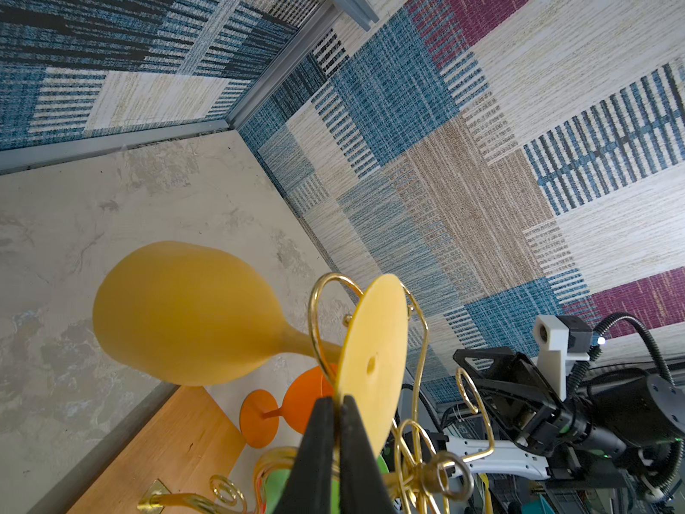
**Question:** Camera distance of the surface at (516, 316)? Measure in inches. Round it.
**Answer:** Approximately 29 inches

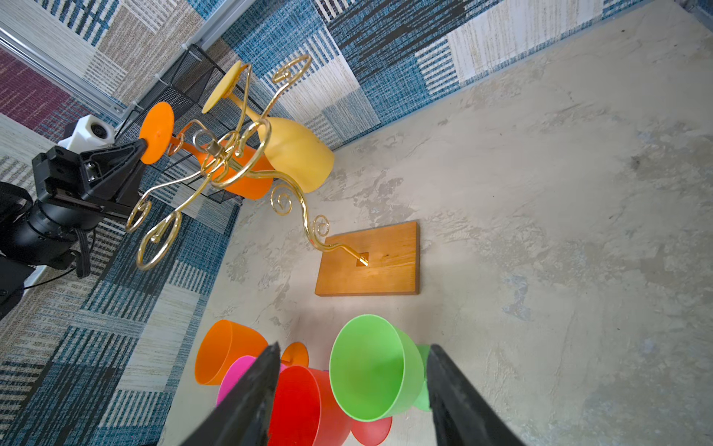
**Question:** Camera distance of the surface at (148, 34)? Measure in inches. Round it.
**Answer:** Approximately 22 inches

